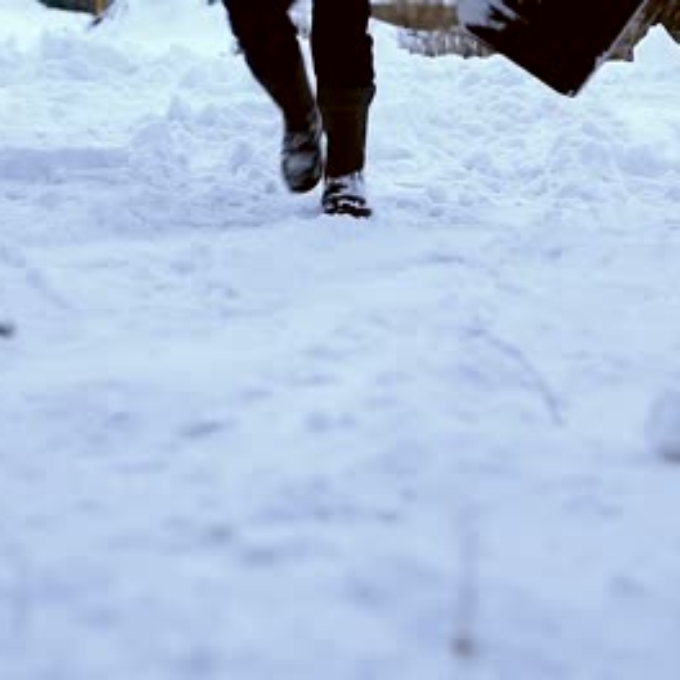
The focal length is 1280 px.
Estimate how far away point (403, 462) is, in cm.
198.0
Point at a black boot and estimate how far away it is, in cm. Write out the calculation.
Pixel: (346, 148)
Edges: (346, 88), (346, 212)
Apparent size = 212 - 88 = 124 px
Real size ≈ 32.2 cm
Distance = focal length · real size / apparent size = 1280 · 32.2 / 124 = 332.4 cm
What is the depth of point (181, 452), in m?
2.02
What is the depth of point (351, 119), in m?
3.33
